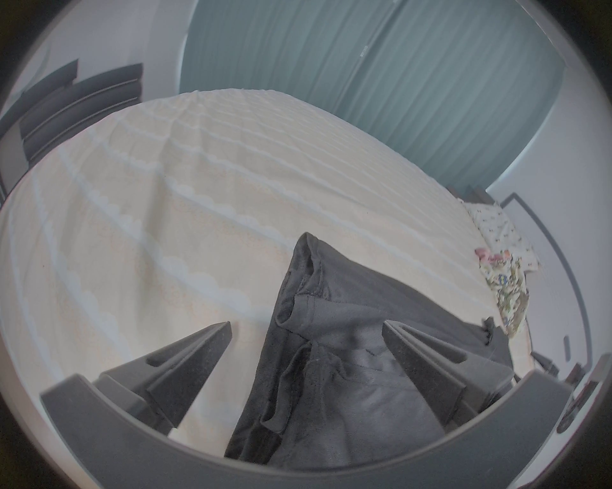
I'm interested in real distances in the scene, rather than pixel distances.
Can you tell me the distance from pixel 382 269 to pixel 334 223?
0.283 ft

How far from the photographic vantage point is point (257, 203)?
0.602ft

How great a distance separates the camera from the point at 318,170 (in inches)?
11.47

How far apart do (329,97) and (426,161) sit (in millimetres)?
992

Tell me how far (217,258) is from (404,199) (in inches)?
17.63

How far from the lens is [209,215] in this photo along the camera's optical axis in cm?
14.9

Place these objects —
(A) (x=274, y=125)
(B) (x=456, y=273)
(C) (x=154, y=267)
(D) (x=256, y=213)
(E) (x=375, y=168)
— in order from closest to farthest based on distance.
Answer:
(C) (x=154, y=267), (D) (x=256, y=213), (B) (x=456, y=273), (A) (x=274, y=125), (E) (x=375, y=168)

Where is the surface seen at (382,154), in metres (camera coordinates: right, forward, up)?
(0.335, 0.631, 0.394)

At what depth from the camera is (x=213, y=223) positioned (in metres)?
0.15

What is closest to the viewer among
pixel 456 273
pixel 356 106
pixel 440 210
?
pixel 456 273

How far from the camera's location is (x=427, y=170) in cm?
122.6

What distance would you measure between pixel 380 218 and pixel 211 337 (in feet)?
0.93

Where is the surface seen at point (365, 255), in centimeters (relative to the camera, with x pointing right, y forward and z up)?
(7.6, 20.3, -1.4)

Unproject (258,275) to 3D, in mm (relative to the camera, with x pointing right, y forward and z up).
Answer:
(-40, 137, -26)

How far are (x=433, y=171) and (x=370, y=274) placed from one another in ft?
5.52

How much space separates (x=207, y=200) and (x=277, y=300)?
0.13m

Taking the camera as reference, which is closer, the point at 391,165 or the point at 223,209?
the point at 223,209

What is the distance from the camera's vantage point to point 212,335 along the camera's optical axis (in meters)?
0.07

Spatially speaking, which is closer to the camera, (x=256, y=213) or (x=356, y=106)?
(x=256, y=213)

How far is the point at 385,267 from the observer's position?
20.5cm

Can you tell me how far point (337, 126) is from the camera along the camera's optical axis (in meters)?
0.66

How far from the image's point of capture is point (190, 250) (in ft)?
0.40
